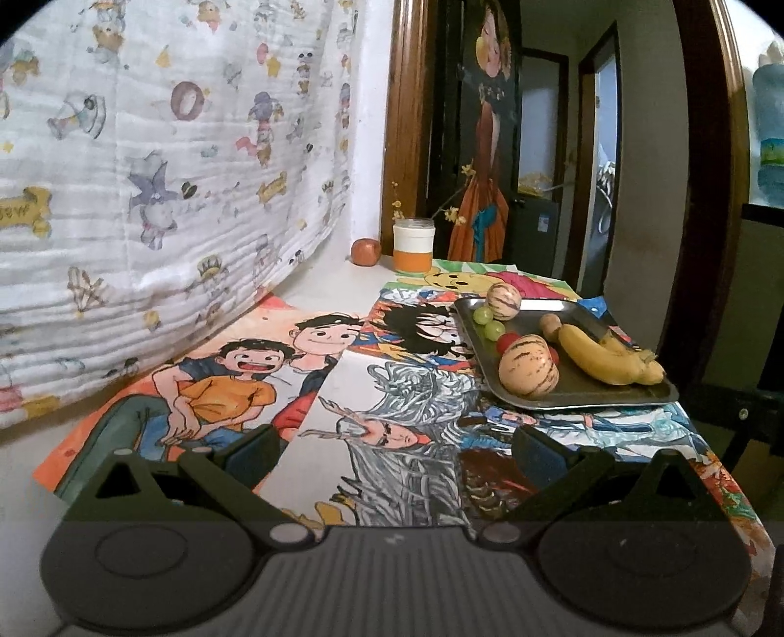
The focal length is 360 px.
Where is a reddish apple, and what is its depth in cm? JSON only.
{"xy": [365, 251], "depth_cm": 74.2}
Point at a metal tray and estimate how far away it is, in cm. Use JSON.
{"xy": [603, 398], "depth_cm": 28.4}
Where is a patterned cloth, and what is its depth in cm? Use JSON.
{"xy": [147, 172], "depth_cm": 19.6}
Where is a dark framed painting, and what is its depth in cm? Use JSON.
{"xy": [483, 147], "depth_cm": 115.4}
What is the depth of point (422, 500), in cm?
17.9
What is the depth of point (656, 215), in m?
1.121
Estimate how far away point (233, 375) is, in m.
0.293
